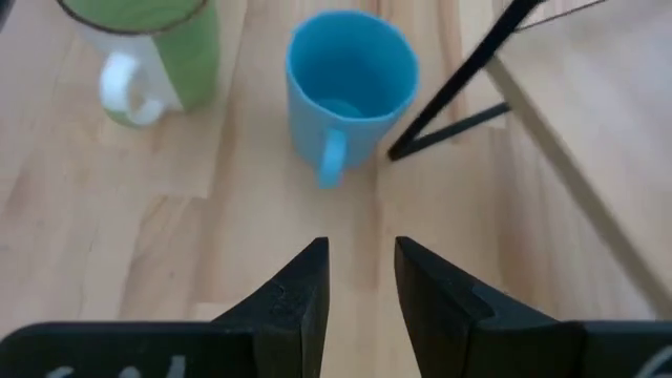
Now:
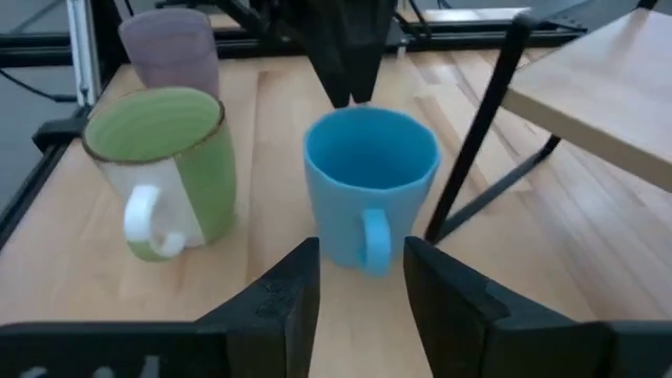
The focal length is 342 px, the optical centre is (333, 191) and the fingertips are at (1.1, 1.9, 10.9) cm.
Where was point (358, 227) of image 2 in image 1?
[320, 139]
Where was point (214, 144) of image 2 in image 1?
[196, 24]
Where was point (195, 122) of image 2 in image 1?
out of view
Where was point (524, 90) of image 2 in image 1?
[509, 62]
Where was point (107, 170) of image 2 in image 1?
[82, 30]
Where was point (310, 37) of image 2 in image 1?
out of view
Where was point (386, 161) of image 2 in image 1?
[367, 77]
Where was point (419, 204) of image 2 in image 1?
[383, 131]
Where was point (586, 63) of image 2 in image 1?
[591, 38]
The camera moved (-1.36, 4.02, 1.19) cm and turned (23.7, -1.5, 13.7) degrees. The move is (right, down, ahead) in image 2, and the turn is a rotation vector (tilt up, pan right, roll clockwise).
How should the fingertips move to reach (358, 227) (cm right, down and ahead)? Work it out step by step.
Match in image 1: (320, 139)
Lens distortion: small
Corrected for the turn = (320, 139) rotated by (-23.7, 1.5, -13.7) degrees = (334, 285)
Disparity in y = 285 - 227 = 58 px
Pixels from centre = 285 - 191 = 94 px
Depth = (focal length · move down - pixels from centre · move ahead) / disparity = (342 · 4.02 - 94 · 1.19) / 58 = (1374.84 - 111.86) / 58 = 1262.98 / 58 = 21.8 cm
Right of the camera = (x - centre x) · depth / focal length = (358 - 333) · 21.8 / 342 = 1.6 cm
Down from the camera = (y - centre y) · depth / focal length = (227 - 191) · 21.8 / 342 = 2.3 cm
Offset = (right, down, depth) - fingertips = (1.6, 2.3, 21.8) - (1.1, 1.9, 10.9) = (0.5, 0.4, 10.9) cm
Between the fingers? no
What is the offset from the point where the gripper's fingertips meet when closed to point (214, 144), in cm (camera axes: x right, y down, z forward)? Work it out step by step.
Match in image 1: (196, 24)
Lens distortion: small
Corrected for the turn = (196, 24) rotated by (-23.7, 1.5, -13.7) degrees = (201, 208)
Disparity in y = 208 - 144 = 64 px
Pixels from centre = 208 - 191 = 17 px
Depth = (focal length · move down - pixels from centre · move ahead) / disparity = (342 · 4.02 - 17 · 1.19) / 64 = (1374.84 - 20.23) / 64 = 1354.61 / 64 = 21.2 cm
Right of the camera = (x - centre x) · depth / focal length = (214 - 333) · 21.2 / 342 = -7.4 cm
Down from the camera = (y - centre y) · depth / focal length = (144 - 191) · 21.2 / 342 = -2.9 cm
Offset = (right, down, depth) - fingertips = (-7.4, -2.9, 21.2) - (1.1, 1.9, 10.9) = (-8.5, -4.8, 10.3) cm
Between the fingers? no
